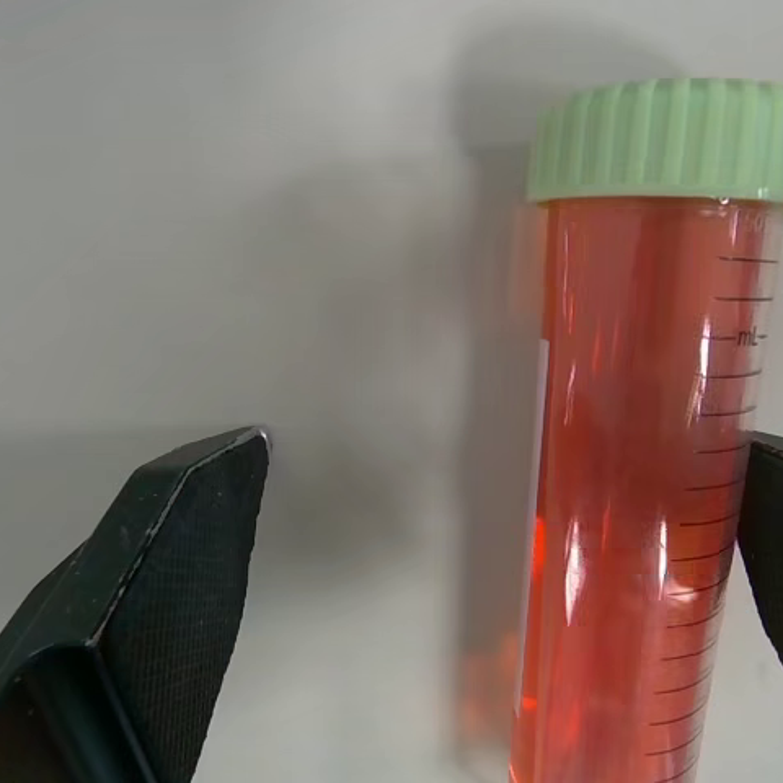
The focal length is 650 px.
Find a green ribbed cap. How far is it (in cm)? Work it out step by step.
Position in the image: (663, 137)
Edge pixels: (677, 195), (679, 78)
Size in the image = sqrt((679 - 677)^2 + (195 - 78)^2) = 117 px
True size: about 1.3 cm
Depth = focal length * true size / size in the image = 650 * 1.3 / 117 = 7.2 cm
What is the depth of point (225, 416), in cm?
10.4
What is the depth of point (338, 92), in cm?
9.4
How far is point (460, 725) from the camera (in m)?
0.118
